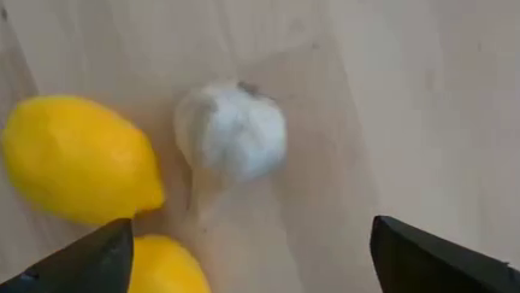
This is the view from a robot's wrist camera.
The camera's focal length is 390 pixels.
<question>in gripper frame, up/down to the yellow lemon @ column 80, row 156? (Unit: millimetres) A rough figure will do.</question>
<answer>That's 8 mm up, gripper frame.</answer>
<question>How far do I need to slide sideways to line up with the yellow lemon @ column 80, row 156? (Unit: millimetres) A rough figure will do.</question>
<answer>61 mm left, more or less.</answer>
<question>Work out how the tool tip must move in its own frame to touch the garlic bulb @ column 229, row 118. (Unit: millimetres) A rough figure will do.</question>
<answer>In the end effector's own frame, reaching the garlic bulb @ column 229, row 118 takes a move of 4 mm left, 22 mm up and 50 mm forward.</answer>
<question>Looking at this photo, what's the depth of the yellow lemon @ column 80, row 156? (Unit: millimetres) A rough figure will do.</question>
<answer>Estimated at 150 mm.</answer>
